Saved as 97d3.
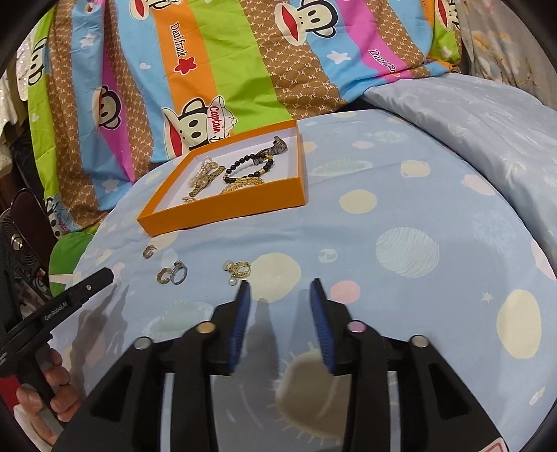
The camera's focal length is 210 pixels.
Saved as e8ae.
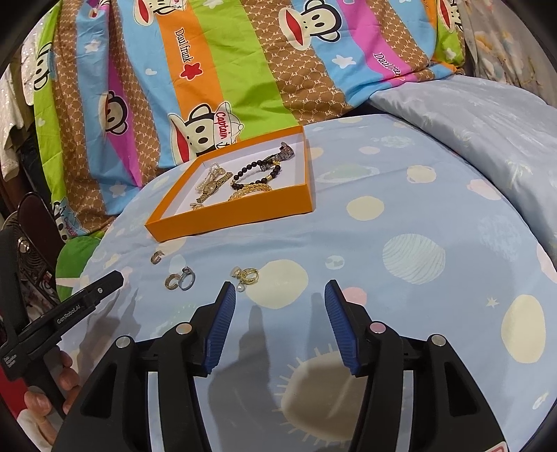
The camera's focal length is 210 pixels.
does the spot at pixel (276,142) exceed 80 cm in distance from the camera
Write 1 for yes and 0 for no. 0
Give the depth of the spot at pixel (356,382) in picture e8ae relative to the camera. I'd estimate 9.2 cm.
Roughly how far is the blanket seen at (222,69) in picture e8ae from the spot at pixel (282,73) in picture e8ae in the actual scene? ~17.8 cm
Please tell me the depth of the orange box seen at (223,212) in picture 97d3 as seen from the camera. Close to 21.5 cm.
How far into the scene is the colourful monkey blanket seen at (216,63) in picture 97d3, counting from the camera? 45.1 cm.
